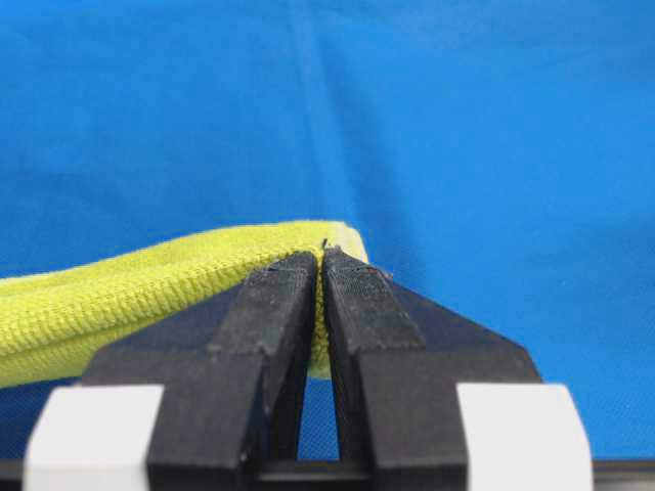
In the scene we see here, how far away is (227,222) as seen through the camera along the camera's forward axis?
0.911 feet

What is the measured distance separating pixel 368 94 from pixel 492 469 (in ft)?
0.821

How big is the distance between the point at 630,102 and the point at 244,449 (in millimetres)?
272

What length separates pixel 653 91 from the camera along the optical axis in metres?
0.290

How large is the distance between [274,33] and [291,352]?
0.807 feet

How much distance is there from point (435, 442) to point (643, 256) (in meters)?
0.215

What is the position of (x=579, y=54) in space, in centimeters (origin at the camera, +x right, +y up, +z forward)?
(12.3, 8.7, 30.3)

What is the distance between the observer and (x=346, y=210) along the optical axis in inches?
10.87

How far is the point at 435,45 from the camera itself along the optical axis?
0.312 metres

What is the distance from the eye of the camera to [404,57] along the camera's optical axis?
0.311 metres

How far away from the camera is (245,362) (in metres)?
0.090

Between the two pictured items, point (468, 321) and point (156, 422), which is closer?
point (156, 422)

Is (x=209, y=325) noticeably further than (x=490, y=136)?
No

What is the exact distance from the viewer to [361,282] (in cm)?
13.0

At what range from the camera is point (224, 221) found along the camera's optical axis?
0.278 metres

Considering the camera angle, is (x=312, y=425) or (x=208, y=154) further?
(x=208, y=154)

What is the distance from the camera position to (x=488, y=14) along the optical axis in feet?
1.043

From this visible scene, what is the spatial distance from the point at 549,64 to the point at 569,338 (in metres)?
0.132

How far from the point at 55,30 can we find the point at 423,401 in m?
0.324

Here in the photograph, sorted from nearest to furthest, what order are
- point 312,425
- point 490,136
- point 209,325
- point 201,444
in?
point 201,444, point 209,325, point 312,425, point 490,136

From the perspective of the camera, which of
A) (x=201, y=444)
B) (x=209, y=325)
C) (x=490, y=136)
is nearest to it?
(x=201, y=444)

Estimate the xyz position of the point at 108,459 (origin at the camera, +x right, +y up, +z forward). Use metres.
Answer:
(-0.022, -0.023, 0.069)

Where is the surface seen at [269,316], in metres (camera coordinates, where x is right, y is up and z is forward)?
(-0.008, -0.013, 0.109)
